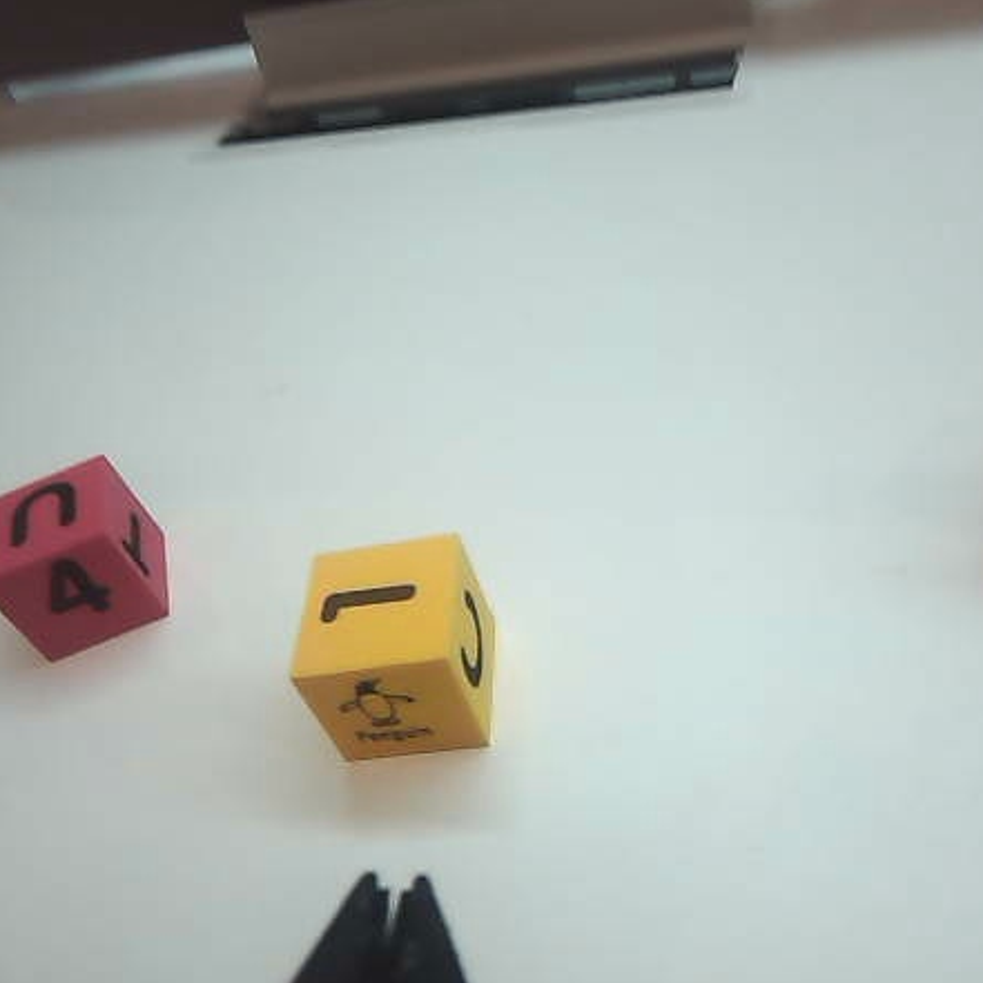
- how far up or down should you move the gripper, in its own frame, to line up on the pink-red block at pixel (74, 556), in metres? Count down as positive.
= 0.127
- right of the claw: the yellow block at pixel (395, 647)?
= no
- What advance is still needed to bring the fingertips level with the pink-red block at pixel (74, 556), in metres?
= 0.251
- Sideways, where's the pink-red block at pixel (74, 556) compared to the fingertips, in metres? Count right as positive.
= -0.152
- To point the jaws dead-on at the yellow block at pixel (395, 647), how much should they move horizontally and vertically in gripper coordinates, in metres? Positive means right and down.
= [-0.024, 0.108]
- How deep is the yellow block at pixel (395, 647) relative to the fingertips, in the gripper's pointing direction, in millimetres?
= 176
